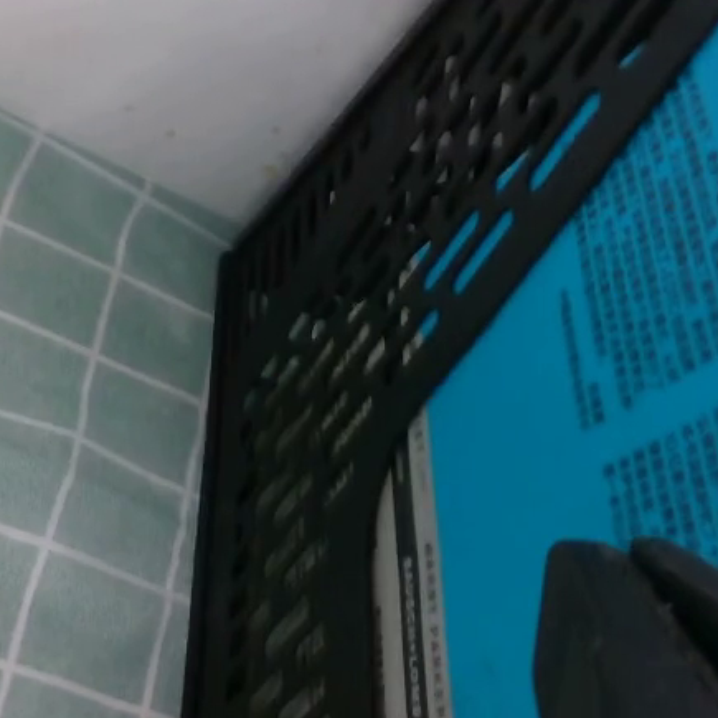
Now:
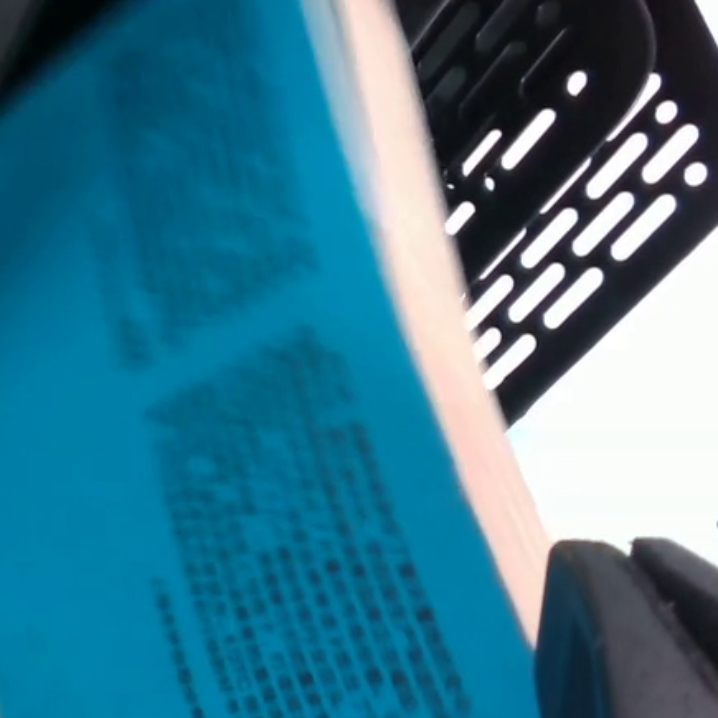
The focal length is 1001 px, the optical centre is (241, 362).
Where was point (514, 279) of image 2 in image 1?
out of view
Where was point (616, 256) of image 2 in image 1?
out of view
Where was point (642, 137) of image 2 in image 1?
out of view
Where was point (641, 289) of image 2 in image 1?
out of view
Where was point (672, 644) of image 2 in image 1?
on the gripper
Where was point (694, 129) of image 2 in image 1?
out of view
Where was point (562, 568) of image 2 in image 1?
on the gripper
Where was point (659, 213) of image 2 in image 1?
out of view
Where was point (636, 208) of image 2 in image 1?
out of view
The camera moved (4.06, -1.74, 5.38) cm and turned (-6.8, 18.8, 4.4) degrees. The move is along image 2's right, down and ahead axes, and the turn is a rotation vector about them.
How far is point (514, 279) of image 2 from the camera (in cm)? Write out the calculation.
Match in image 1: out of view, so can't triangulate
Depth by eye ≈ 37.8 cm
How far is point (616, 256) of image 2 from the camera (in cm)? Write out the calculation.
Match in image 1: out of view, so can't triangulate
Depth by eye ≈ 34.9 cm
